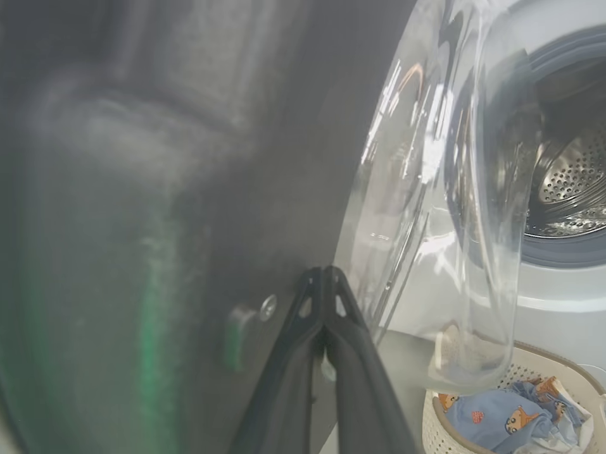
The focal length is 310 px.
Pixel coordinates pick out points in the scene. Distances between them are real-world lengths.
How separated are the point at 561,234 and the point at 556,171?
0.103 meters

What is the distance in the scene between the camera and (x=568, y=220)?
0.442 meters

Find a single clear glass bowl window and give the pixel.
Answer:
[465, 220]

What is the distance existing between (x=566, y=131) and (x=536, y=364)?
1.328ft

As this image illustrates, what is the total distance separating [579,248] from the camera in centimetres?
44.2

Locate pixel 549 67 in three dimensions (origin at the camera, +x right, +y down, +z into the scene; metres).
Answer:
(0.301, -0.197, 0.346)

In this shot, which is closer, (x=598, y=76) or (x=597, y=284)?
(x=598, y=76)

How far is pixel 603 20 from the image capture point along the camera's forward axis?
302 millimetres

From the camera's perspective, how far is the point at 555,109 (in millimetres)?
372

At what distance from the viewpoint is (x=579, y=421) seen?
0.435m

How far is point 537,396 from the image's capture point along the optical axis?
47.3cm

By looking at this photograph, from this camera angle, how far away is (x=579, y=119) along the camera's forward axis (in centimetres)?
37.1

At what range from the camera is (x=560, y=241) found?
0.453m

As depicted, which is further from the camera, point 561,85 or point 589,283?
point 589,283

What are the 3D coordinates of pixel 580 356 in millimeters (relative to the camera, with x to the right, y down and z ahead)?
(485, 229, 498)

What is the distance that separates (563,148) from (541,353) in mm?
359

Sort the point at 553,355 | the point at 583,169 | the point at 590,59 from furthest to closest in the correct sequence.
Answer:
1. the point at 553,355
2. the point at 583,169
3. the point at 590,59

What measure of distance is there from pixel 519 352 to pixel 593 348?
0.393 feet
